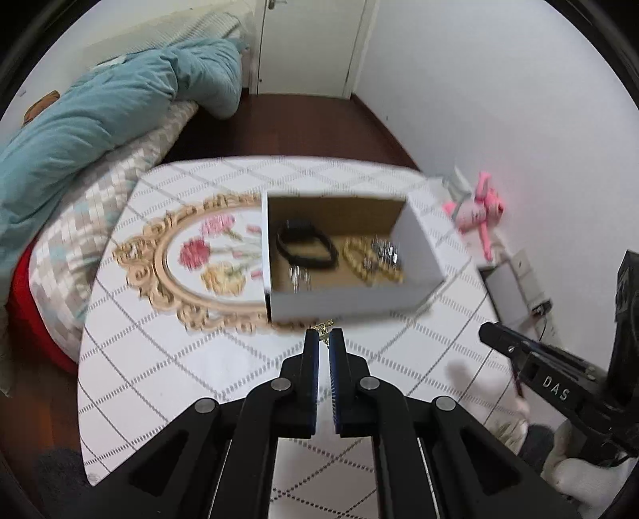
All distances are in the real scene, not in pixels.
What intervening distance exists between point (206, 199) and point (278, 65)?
79.25 inches

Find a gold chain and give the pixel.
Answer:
[369,263]

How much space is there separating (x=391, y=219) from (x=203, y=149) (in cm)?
124.8

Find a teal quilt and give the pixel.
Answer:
[92,127]

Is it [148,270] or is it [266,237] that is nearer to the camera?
[266,237]

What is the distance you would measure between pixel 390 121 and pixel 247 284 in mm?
1607

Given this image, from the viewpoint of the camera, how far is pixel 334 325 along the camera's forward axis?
0.842ft

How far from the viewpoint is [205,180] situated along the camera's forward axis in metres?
0.348

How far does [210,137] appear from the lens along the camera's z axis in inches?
46.74

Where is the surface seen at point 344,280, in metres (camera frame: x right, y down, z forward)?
(0.026, 0.010, 0.287)

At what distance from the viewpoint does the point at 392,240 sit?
1.082 feet

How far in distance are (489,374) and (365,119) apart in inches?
75.38

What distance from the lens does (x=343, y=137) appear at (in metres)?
1.385

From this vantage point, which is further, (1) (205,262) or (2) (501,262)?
(2) (501,262)

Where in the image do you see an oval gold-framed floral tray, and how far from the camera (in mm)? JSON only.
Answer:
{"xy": [191, 255], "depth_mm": 272}

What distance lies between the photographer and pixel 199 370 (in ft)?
0.673

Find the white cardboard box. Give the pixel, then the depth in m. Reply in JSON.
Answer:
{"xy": [351, 301], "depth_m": 0.229}

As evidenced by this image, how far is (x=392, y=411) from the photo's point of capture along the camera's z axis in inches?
2.30

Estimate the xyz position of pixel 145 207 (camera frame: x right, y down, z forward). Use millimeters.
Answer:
(-275, -101, 301)

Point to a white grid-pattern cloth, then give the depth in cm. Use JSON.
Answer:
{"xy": [167, 359], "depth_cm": 20.3}

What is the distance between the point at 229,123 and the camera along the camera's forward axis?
131.4cm

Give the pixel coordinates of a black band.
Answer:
[305,245]

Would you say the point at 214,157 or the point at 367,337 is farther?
the point at 214,157
